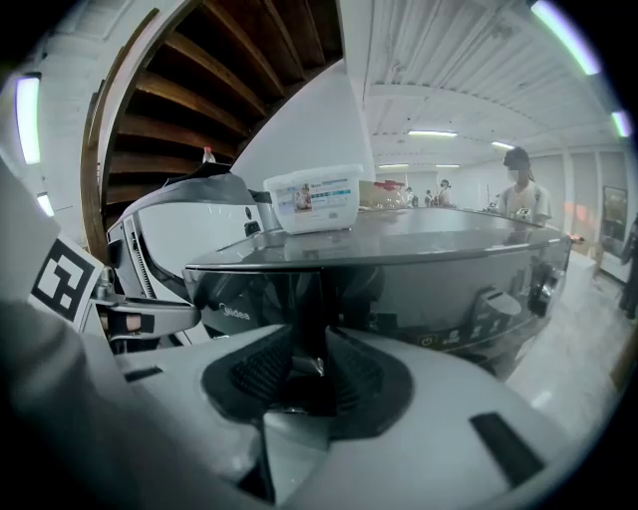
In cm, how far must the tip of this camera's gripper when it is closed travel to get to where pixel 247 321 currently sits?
5.8

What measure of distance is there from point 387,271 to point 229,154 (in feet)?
5.79

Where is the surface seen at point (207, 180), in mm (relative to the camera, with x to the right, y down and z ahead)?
(-332, -232, 385)

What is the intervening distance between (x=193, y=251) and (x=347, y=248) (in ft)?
1.39

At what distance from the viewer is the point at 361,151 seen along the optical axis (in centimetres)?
126.2

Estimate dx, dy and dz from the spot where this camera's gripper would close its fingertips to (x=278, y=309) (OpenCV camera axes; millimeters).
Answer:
(-22, -9, 8)

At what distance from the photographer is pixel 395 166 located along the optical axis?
12.048 ft

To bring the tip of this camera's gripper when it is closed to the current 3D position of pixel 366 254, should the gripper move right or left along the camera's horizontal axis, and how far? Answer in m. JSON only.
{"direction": "right", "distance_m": 0.046}

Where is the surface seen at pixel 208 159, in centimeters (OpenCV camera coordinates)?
(-50.0, -45.2, 55.7)

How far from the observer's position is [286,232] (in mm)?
267

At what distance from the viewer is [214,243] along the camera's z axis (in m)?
0.39

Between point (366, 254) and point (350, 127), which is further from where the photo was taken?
point (350, 127)

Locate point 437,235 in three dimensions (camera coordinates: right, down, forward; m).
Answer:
(0.121, -0.019, 0.124)

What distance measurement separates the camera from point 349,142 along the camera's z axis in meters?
1.23

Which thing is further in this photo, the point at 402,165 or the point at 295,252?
the point at 402,165

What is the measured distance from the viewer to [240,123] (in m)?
1.04

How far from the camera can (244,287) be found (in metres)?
0.12

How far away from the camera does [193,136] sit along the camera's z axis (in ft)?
2.60

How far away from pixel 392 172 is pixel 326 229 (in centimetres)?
483.4

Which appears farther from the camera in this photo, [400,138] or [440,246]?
[400,138]

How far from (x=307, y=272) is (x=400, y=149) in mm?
4576

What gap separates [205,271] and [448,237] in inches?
9.38

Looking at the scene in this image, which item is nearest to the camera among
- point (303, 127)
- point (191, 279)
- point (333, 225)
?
point (191, 279)

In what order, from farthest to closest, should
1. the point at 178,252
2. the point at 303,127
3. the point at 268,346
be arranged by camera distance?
the point at 303,127 → the point at 178,252 → the point at 268,346

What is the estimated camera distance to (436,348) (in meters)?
0.10

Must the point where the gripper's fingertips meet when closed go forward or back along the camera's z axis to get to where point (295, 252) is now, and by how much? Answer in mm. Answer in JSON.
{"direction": "forward", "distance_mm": 27}
